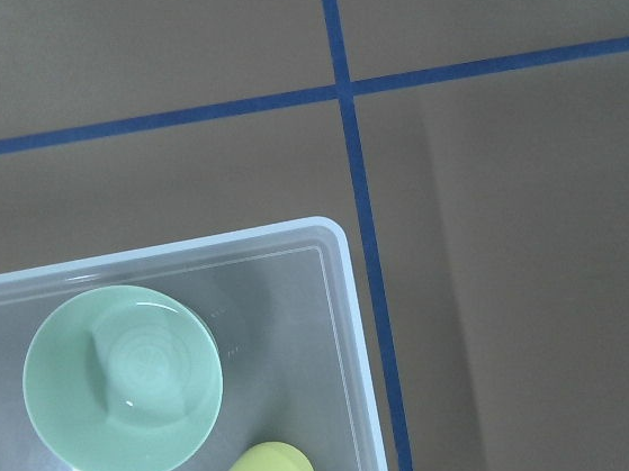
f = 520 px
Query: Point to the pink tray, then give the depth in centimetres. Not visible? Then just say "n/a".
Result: n/a
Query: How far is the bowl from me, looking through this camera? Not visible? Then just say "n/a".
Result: 35.4 centimetres
